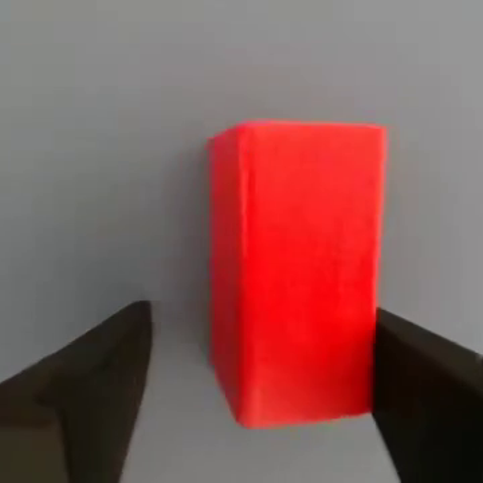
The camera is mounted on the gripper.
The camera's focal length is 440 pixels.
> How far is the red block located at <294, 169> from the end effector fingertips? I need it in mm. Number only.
47
